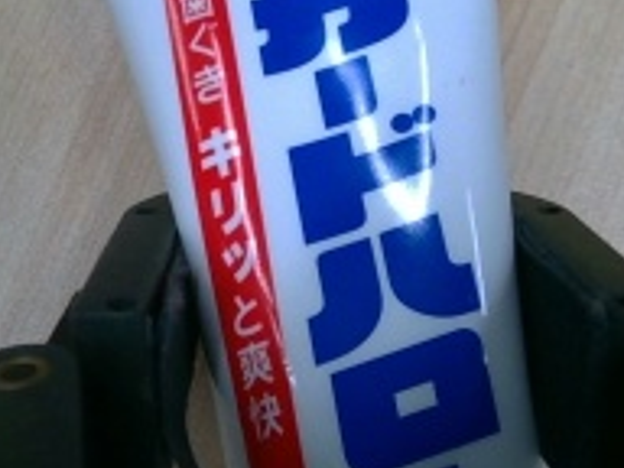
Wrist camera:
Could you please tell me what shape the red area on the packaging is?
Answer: It is a long, narrow stripe.
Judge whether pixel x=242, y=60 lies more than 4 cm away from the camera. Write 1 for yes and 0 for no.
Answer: 1
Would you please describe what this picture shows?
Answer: A white tube with large blue Japanese lettering and a red stripe is between the dark jaws of a gripper, with a light wood-grain surface behind it.
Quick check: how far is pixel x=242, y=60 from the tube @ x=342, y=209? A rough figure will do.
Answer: Approximately 2 cm
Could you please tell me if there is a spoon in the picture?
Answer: No, there isn't.
